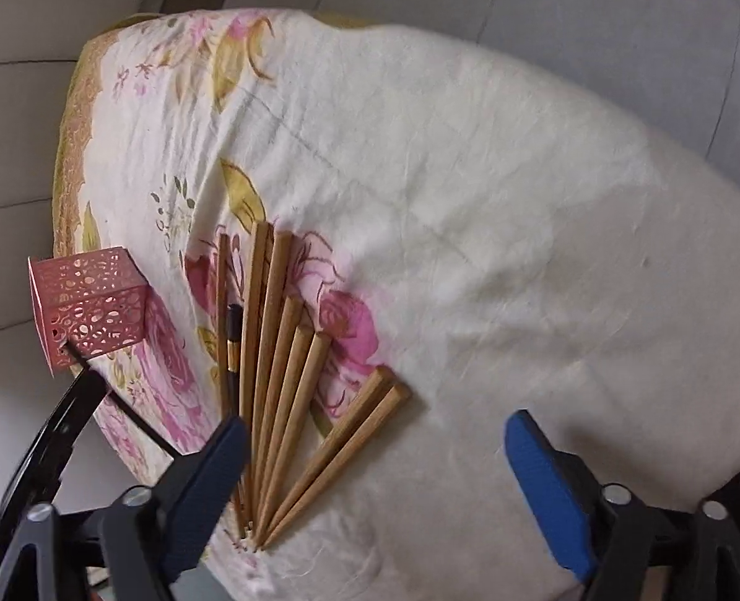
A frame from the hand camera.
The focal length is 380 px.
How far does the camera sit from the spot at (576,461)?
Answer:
82 millimetres
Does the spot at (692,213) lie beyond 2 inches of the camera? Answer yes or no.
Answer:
Yes
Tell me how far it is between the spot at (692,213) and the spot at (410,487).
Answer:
159 millimetres
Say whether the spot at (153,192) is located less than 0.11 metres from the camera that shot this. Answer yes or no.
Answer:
No
